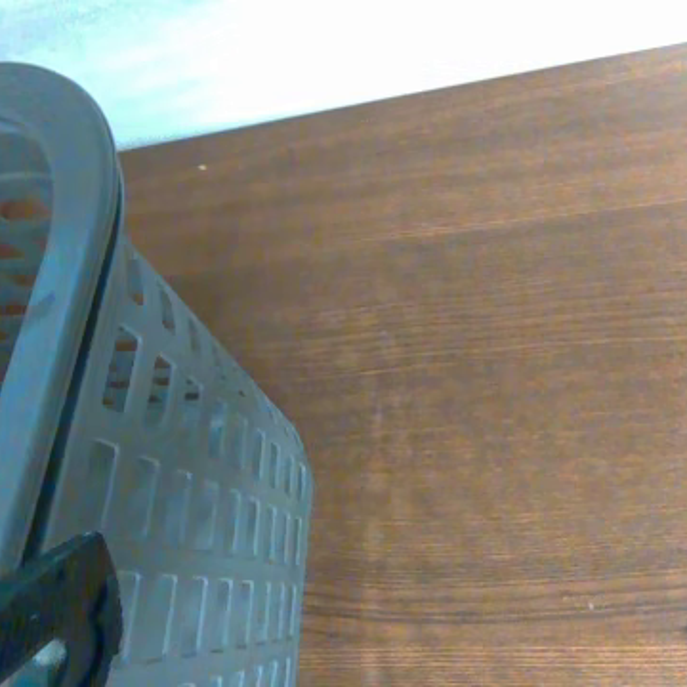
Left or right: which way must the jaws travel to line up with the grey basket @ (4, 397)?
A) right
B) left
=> B
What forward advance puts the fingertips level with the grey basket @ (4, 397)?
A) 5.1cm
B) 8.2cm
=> A
